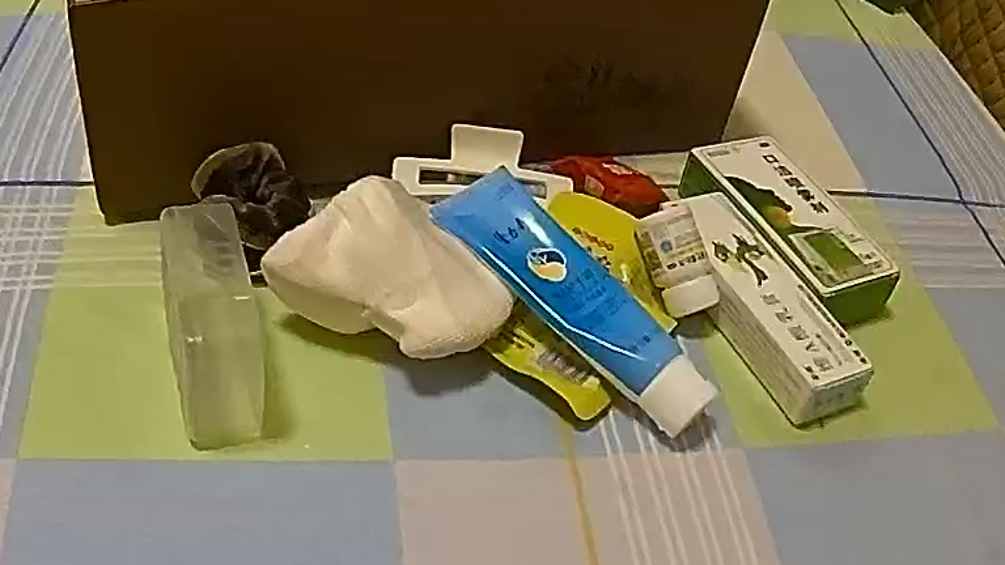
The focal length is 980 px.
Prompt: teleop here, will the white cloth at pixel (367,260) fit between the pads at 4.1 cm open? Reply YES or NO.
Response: NO

